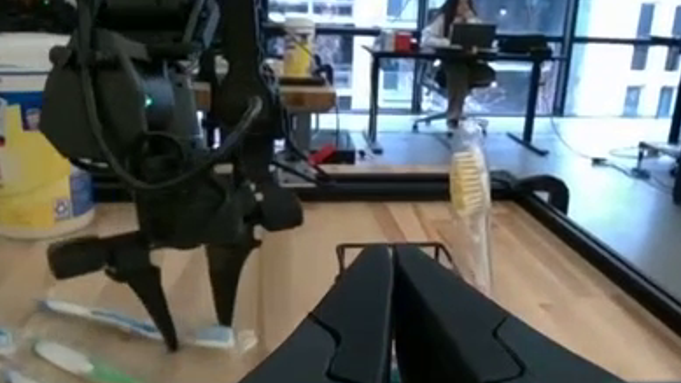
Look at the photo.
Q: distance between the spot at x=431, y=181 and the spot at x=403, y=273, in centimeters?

73.4 centimeters

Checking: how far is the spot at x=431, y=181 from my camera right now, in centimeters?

81.6 centimeters

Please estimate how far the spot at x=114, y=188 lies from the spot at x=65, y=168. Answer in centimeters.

12.3 centimeters

